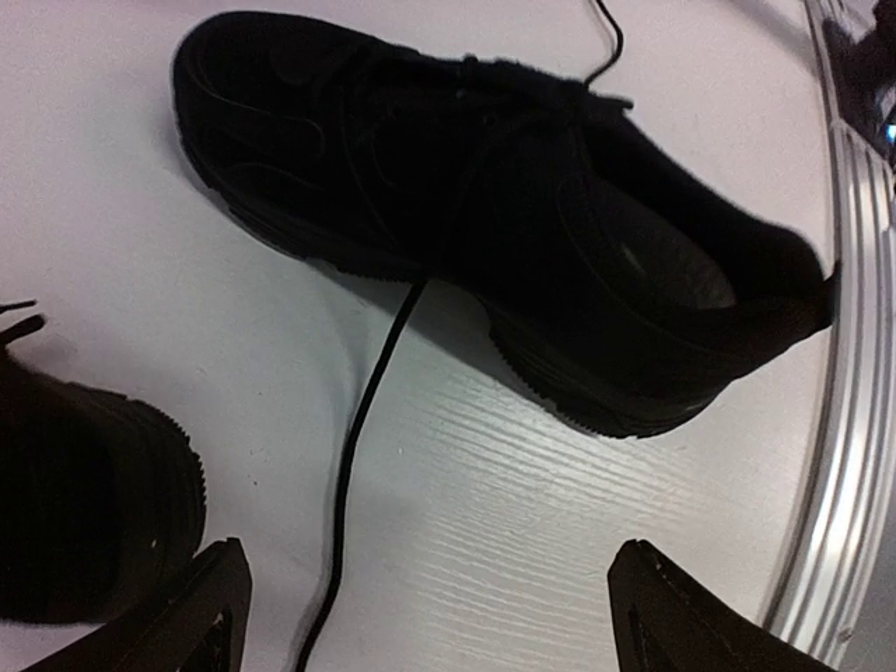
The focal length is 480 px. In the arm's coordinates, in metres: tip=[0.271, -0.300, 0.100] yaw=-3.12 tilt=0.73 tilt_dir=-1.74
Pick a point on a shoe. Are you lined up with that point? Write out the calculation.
Shoe: at (371, 157)
Going straight down, the gripper lands at: (399, 514)
Gap right in the picture ≈ -0.018 m
Gap up in the picture ≈ 0.112 m
Picture right, in the arm's axes = (cos(yaw), sin(yaw)) = (cos(-3.12), sin(-3.12)) = (-1.000, -0.022)
Picture up, in the arm's axes = (-sin(yaw), cos(yaw)) = (0.022, -1.000)
Move = gap right × picture right + gap up × picture up = -0.018 × (-1.000, -0.022) + 0.112 × (0.022, -1.000) = (0.020, -0.112) m
New position = tip + move = (0.271, -0.300) + (0.020, -0.112) = (0.291, -0.412) m
Distance to move = √(0.020² + (-0.112)²) = 0.114 m
Lined up (within 0.02 m)? 0.114 ≥ 0.02, so no
